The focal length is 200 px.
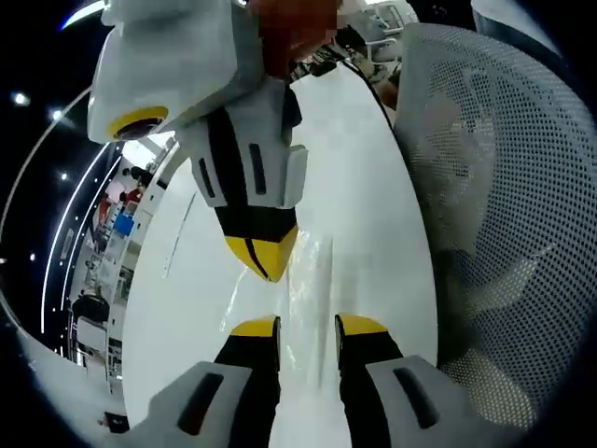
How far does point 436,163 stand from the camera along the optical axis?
0.17m

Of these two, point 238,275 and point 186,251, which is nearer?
point 238,275

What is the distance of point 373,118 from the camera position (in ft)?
0.95

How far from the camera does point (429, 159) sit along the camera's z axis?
0.18m

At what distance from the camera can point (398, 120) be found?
0.744 feet

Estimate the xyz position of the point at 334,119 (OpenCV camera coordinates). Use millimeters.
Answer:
(60, -208, 347)

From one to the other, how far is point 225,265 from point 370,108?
38.6cm

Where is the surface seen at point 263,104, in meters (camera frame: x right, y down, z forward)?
(-0.017, -0.051, 0.070)

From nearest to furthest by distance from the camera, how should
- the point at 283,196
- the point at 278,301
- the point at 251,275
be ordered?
the point at 283,196
the point at 278,301
the point at 251,275

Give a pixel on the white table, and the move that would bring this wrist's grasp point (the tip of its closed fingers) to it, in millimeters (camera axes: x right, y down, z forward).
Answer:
(364,168), offset (84, -128, 126)

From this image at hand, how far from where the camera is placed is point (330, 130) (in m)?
0.34

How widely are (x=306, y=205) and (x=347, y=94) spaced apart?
308 mm

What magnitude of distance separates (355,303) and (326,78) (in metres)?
0.64

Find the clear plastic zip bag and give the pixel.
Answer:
(312, 280)

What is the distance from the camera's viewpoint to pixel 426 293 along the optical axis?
0.474ft

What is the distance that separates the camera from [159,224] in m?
0.75

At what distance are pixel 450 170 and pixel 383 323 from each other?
15.6cm

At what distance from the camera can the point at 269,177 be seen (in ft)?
0.30

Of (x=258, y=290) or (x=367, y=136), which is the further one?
(x=367, y=136)
